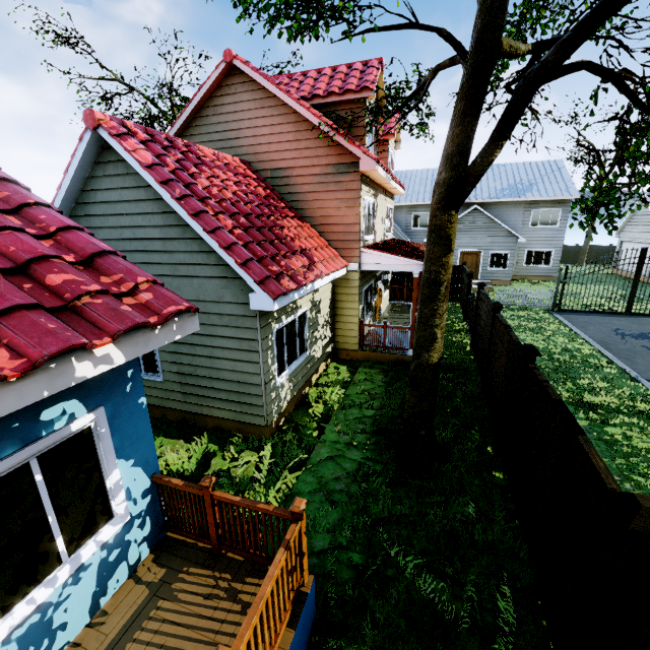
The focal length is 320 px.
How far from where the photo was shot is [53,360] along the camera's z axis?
222 cm

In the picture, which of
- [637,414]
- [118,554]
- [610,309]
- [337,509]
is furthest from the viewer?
[610,309]

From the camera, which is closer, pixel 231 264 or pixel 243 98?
pixel 231 264

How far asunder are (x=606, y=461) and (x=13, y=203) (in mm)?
10305

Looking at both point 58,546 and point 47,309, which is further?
point 58,546

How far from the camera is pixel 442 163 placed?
5090mm

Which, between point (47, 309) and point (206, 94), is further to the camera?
point (206, 94)

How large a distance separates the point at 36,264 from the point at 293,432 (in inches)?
238

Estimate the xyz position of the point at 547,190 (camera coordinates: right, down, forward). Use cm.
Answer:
(1692, -1022, 2467)

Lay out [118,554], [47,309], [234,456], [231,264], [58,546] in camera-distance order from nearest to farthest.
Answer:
1. [47,309]
2. [58,546]
3. [118,554]
4. [231,264]
5. [234,456]

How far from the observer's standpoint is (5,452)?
250 cm

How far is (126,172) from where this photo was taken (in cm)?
646

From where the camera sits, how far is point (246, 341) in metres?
6.69

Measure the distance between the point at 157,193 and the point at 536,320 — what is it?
17.3 metres

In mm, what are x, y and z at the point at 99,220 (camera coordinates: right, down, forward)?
(-4897, -2256, 7043)

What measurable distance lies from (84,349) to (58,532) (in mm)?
1869

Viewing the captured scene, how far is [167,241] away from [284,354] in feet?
11.6

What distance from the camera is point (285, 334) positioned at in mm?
7801

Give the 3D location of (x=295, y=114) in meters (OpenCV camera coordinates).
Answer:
(-0.91, -6.40, 9.87)

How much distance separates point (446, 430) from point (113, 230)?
8621 mm

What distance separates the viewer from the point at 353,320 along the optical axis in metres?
11.1

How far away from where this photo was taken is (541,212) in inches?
989

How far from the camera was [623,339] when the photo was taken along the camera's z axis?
1370 cm
